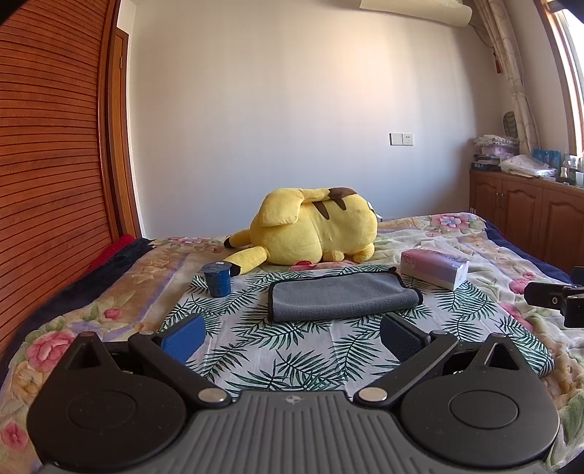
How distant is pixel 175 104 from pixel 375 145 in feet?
4.54

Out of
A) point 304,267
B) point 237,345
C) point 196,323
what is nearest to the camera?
point 196,323

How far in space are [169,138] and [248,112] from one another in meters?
0.57

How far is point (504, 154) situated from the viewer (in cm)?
133.2

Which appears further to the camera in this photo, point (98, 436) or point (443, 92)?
point (443, 92)

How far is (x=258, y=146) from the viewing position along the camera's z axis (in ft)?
5.39

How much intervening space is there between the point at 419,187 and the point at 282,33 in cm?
142.9

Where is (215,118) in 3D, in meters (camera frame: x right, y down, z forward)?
(-0.520, -0.876, 1.571)

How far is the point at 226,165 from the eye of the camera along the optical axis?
5.510 feet

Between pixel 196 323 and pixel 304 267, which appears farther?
pixel 304 267

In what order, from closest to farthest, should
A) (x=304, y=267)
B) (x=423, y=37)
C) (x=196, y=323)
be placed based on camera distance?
(x=196, y=323) < (x=304, y=267) < (x=423, y=37)

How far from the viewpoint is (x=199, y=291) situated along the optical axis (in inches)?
23.45

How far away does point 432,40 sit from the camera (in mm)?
1343

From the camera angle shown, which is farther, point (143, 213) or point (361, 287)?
point (143, 213)

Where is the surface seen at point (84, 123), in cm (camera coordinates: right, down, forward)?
(-67.4, -41.5, 60.2)

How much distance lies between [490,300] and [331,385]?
393 millimetres

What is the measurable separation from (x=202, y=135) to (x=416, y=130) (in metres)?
1.44

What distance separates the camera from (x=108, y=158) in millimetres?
743

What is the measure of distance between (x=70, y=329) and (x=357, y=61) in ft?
6.49

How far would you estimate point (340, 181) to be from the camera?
172.1 centimetres

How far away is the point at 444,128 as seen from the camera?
157.2 cm

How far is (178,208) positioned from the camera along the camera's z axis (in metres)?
1.77

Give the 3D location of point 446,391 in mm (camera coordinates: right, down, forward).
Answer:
(39, 36, 56)
